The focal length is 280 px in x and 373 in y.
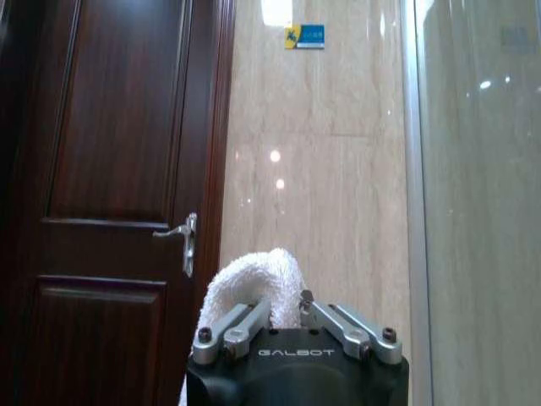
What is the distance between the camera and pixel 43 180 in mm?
943

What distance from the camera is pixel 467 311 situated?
2.252ft

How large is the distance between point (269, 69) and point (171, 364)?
749 mm

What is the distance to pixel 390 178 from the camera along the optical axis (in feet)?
2.595

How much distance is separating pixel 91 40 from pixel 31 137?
0.343 metres

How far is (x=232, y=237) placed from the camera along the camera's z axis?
78.0 centimetres

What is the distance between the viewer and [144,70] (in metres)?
0.993

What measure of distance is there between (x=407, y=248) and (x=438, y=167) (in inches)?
7.47

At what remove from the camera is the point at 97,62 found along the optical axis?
1.008m

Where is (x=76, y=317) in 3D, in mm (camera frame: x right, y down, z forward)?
(-633, 263, 866)

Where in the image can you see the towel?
(254, 276)

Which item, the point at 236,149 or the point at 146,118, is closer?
the point at 236,149

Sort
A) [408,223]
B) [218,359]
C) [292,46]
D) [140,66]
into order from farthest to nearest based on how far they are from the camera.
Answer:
[140,66] → [292,46] → [408,223] → [218,359]

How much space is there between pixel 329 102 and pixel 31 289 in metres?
1.063

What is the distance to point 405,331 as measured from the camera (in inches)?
28.57

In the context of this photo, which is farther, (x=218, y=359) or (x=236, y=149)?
(x=236, y=149)

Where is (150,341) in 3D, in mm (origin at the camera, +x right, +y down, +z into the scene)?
(-383, 310, 844)

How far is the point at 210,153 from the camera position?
807 mm
